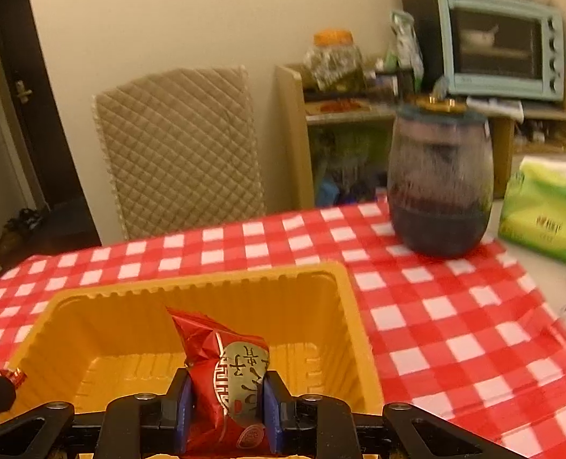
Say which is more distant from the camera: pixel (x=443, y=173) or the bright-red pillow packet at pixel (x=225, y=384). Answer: pixel (x=443, y=173)
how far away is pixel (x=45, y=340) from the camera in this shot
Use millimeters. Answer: roughly 288 mm
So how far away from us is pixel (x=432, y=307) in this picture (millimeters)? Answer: roughly 360 mm
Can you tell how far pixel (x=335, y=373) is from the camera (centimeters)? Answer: roughly 27.1 cm
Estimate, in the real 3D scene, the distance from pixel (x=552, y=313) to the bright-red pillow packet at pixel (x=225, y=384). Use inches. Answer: roughly 13.4 in
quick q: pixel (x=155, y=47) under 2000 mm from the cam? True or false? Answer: true
